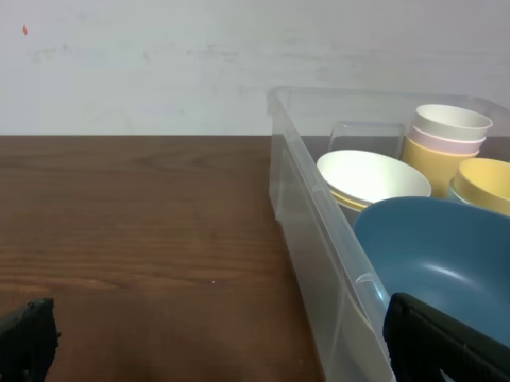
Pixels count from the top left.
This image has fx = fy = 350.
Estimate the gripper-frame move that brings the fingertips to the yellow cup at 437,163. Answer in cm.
right by 24.6, down by 6.6 and forward by 28.2
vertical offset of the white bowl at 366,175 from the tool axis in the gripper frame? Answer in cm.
down by 8.6
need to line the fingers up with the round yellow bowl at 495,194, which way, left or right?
right
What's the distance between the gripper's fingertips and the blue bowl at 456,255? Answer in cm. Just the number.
27.6
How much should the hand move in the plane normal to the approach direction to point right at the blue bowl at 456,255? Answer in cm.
right by 20.1 and down by 9.9
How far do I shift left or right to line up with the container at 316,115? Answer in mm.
right by 126
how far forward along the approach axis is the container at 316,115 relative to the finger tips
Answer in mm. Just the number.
355
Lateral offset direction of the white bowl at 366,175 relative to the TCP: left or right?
right
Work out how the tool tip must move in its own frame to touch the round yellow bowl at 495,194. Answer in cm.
right by 22.6, down by 5.0 and forward by 17.5
